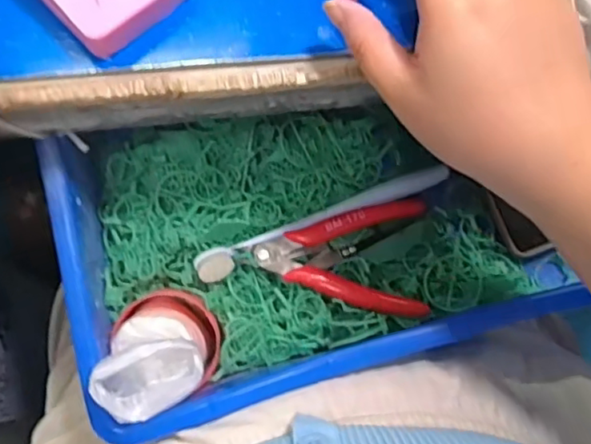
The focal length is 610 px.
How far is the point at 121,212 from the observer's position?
401 mm

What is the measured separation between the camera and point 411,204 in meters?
0.40

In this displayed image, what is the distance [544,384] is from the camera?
0.40 metres

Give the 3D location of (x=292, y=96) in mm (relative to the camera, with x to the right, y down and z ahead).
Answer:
(-2, -67, 325)

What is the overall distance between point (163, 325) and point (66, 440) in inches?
4.70

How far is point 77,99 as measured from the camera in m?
0.29

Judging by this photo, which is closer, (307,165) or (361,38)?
(361,38)

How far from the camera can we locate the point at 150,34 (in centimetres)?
29.1

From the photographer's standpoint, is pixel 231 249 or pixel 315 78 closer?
pixel 315 78

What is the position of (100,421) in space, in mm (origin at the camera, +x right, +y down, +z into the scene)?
(-112, 114, 346)

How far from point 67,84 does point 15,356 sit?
16.23 inches

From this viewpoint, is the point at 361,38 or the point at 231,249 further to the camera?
the point at 231,249

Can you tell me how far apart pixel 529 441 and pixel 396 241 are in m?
0.15

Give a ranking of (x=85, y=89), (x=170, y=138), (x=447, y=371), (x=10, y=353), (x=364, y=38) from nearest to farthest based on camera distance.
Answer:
(x=364, y=38) < (x=85, y=89) < (x=447, y=371) < (x=170, y=138) < (x=10, y=353)

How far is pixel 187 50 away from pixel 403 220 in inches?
7.77

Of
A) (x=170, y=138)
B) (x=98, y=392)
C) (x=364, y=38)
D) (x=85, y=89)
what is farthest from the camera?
(x=170, y=138)

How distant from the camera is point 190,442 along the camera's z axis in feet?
1.13

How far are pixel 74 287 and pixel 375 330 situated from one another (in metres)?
0.18

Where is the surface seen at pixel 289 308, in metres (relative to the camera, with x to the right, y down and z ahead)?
(-0.004, 0.056, 0.395)

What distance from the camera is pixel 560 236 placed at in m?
0.26

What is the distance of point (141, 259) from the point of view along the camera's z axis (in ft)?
1.29

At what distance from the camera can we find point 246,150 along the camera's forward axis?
413 mm

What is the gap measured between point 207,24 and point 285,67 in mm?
43
